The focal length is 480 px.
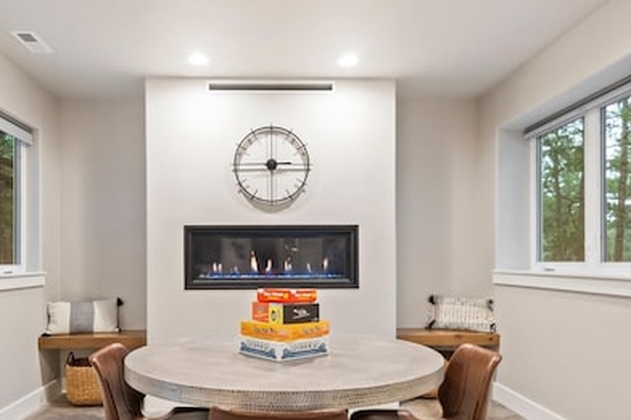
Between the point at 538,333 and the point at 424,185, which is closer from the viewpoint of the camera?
the point at 538,333

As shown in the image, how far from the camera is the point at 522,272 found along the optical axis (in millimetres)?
3515

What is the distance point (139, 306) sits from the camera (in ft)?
13.2

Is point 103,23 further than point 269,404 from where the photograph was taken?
Yes

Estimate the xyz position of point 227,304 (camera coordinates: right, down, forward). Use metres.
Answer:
(-0.66, 0.71, 3.51)

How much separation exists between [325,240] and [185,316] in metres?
1.20

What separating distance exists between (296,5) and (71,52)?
5.09 ft

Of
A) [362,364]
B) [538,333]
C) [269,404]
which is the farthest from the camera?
[538,333]

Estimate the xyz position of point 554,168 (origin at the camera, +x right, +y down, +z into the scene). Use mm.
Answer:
(1749, -288, 3757)

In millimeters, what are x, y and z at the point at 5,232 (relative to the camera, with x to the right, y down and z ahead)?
(-2284, 170, 3421)

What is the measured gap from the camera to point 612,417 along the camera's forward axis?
8.39 feet

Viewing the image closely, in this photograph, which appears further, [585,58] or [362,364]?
[585,58]

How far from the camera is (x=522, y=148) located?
4.07 meters

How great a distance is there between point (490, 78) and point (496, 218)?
107 centimetres

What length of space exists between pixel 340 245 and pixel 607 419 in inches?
77.1

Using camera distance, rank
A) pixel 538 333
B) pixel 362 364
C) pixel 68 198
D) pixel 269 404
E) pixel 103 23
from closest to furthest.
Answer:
pixel 269 404, pixel 362 364, pixel 103 23, pixel 538 333, pixel 68 198

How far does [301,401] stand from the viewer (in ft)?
4.19

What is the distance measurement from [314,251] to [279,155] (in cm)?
78

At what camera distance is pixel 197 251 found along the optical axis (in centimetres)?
358

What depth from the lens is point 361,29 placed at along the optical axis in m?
2.98

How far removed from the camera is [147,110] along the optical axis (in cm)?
358

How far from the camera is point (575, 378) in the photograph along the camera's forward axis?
113 inches

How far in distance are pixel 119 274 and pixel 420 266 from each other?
8.56 feet
